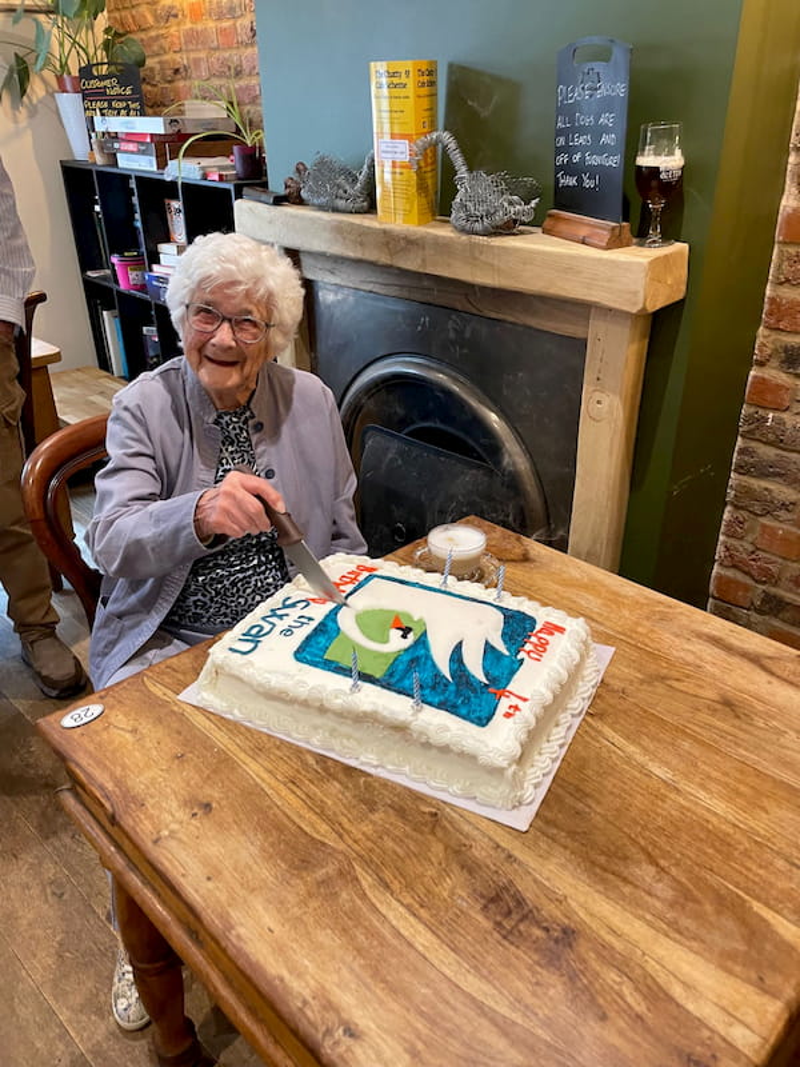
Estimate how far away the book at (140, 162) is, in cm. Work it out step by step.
Edge pixels: (116, 159), (165, 163)
True span ≈ 19.6 cm
Apparent span = √((165 − 116)² + (163 − 159)²) = 49 px
Focal length ≈ 790 px
Depth = focal length × true span ÷ apparent span = 790 × 19.6 ÷ 49 = 316.0 cm
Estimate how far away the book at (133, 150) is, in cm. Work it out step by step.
Edge pixels: (104, 143), (173, 143)
True span ≈ 27.6 cm
Apparent span = 173 − 104 = 69 px
Depth = focal length × true span ÷ apparent span = 790 × 27.6 ÷ 69 = 316.0 cm
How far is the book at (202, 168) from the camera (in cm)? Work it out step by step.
Edge pixels: (164, 169), (233, 167)
True span ≈ 25.0 cm
Apparent span = √((233 − 164)² + (169 − 167)²) = 69 px
Depth = focal length × true span ÷ apparent span = 790 × 25.0 ÷ 69 = 286.2 cm
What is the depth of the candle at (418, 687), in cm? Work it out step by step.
Edge pixels: (416, 669), (417, 710)
True span ≈ 4.9 cm
Apparent span = √((417 − 416)² + (710 − 669)²) = 41 px
Depth = focal length × true span ÷ apparent span = 790 × 4.9 ÷ 41 = 94.4 cm
